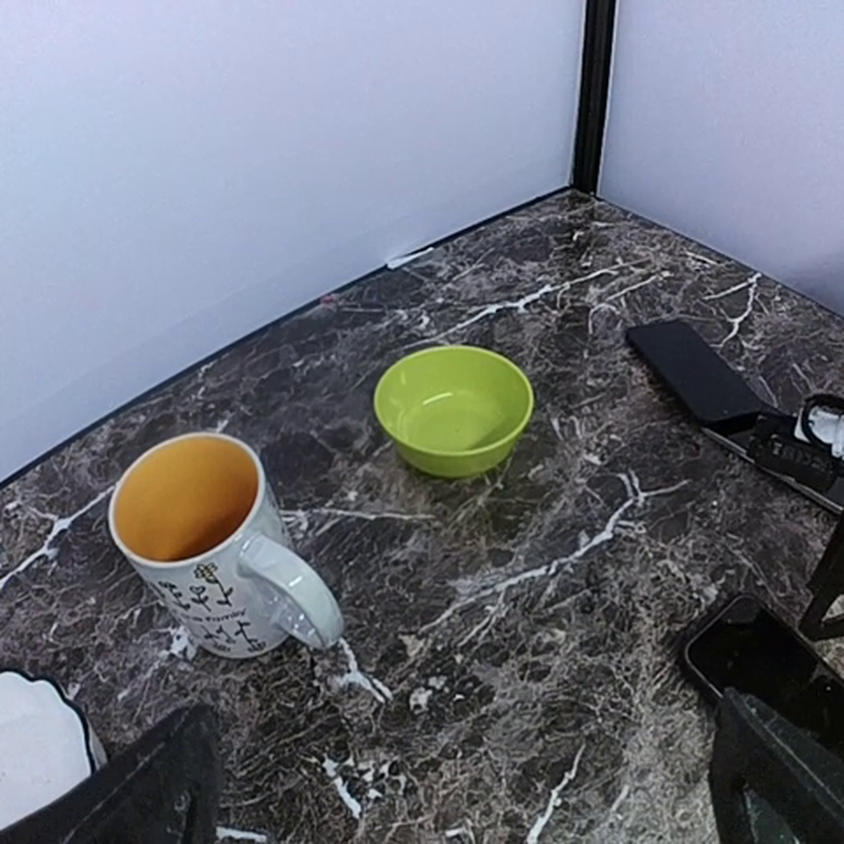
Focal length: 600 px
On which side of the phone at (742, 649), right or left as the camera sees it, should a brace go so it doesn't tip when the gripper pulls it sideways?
left
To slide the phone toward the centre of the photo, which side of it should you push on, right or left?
right
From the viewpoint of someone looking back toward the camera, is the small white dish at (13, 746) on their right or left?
right
